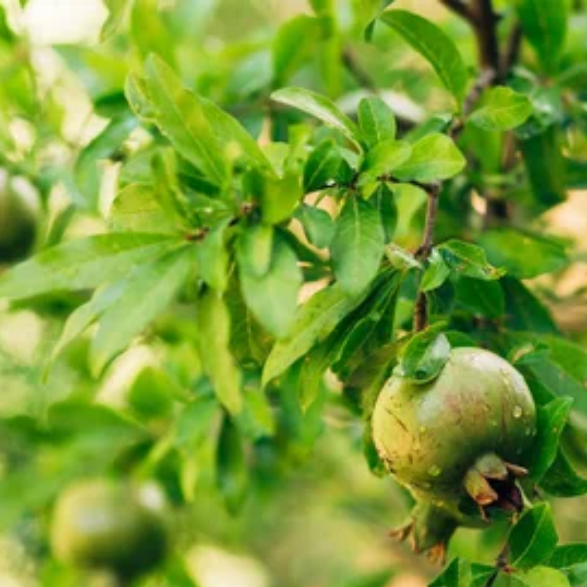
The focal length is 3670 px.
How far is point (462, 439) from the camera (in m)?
1.16
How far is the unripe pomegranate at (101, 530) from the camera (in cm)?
143.8
